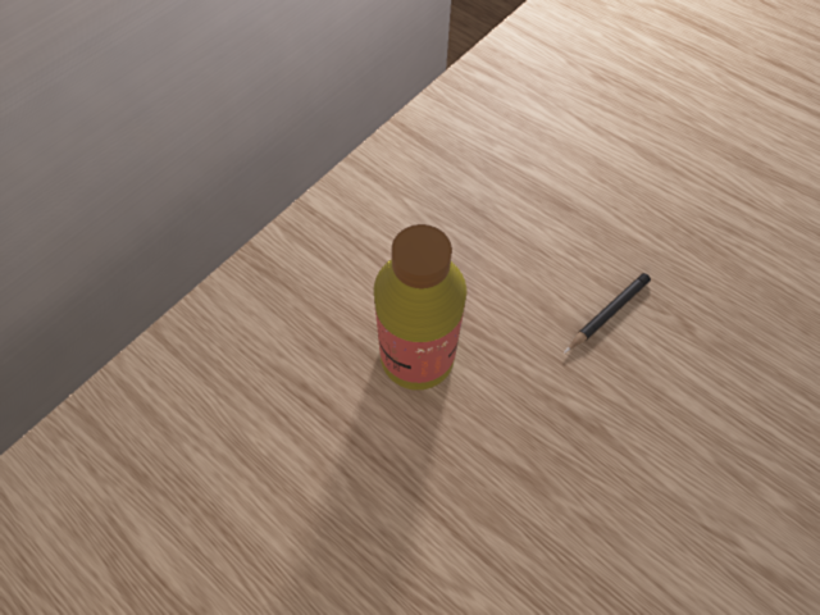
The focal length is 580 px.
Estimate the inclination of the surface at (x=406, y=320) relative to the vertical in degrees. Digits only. 26
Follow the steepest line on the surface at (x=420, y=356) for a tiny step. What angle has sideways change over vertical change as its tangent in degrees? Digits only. 0
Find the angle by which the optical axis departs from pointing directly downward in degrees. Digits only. 27
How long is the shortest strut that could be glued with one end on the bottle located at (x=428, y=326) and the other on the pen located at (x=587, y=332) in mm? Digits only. 75
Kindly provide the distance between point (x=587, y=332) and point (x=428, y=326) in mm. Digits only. 149
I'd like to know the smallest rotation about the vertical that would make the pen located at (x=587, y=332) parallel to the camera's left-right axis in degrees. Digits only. 42
